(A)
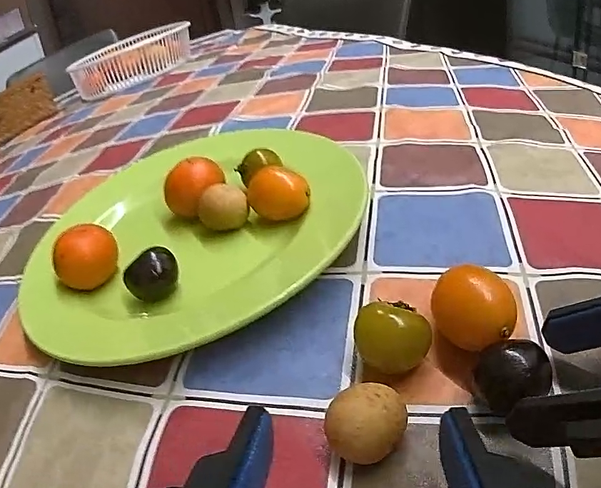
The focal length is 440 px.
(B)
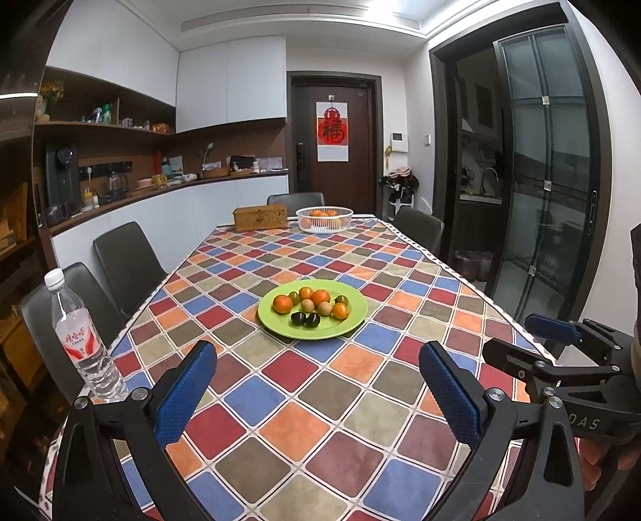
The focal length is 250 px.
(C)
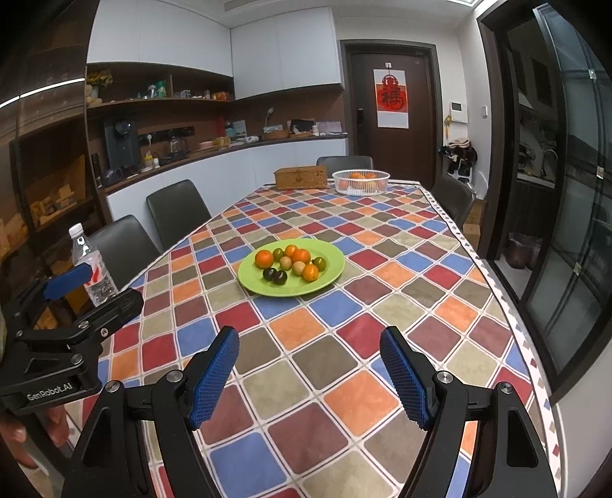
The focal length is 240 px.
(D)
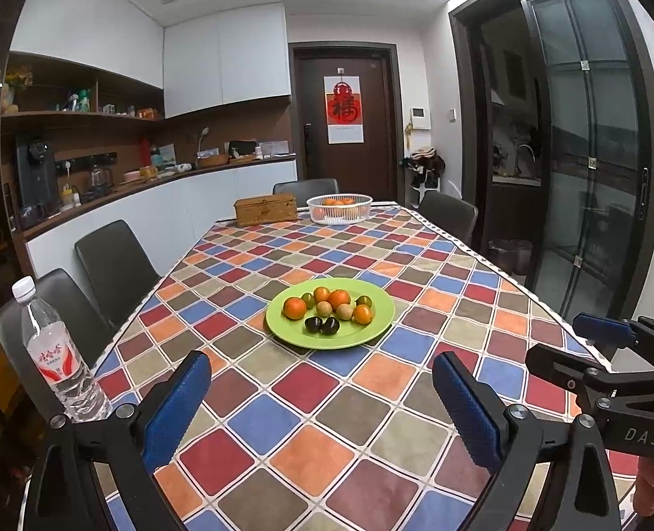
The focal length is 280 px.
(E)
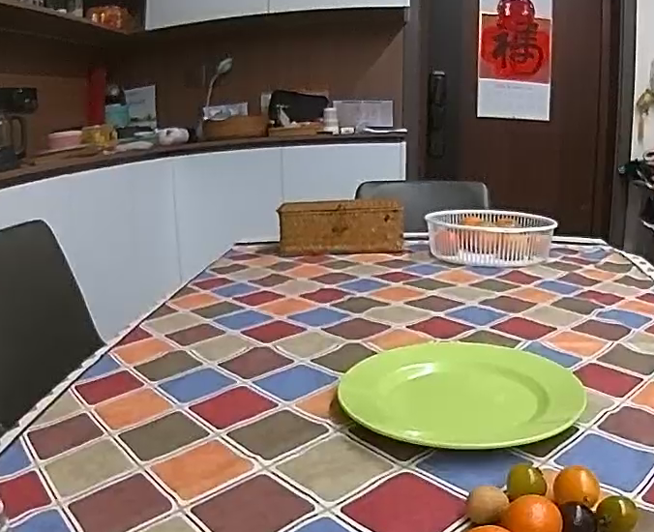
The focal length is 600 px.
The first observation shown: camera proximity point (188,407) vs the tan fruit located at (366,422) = the tan fruit located at (366,422)
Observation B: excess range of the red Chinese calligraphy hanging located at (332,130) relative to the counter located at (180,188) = 0.603 m
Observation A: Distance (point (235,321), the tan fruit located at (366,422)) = 0.069 m
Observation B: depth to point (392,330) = 0.442 m
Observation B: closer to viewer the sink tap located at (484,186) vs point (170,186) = point (170,186)
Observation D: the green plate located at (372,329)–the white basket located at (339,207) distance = 0.633 m
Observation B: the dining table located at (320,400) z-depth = 0.305 m
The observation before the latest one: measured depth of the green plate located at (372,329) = 0.415 m
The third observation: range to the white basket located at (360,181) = 0.892 m
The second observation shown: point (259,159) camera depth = 2.127 m
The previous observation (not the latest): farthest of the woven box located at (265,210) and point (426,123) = point (426,123)
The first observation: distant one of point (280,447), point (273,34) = point (273,34)
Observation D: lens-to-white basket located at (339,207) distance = 0.970 m
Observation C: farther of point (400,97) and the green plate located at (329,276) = point (400,97)
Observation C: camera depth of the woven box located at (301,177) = 1.090 m
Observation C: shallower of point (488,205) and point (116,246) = point (116,246)
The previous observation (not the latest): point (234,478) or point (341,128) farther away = point (341,128)
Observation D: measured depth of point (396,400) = 0.304 m
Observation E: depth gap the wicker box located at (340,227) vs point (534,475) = 0.859 m
